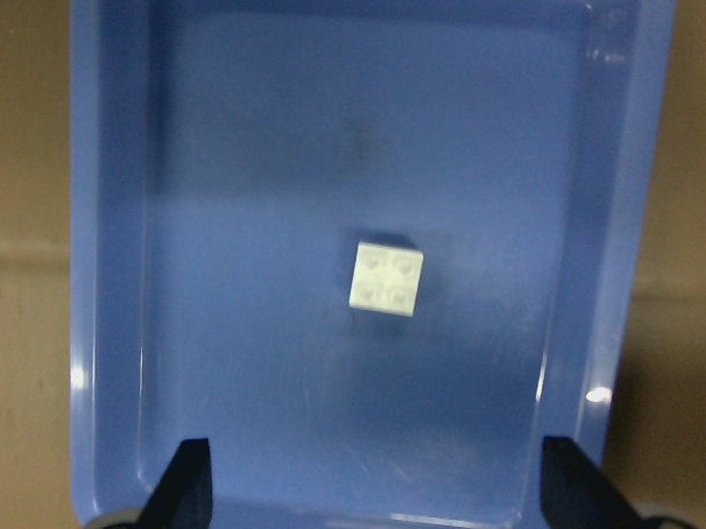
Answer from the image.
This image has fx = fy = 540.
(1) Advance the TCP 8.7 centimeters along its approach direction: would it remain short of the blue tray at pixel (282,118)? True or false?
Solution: true
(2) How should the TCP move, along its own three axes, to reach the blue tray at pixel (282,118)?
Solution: In the end effector's own frame, reaching the blue tray at pixel (282,118) takes a move of 4.1 centimeters left, 11.2 centimeters up and 13.3 centimeters forward.
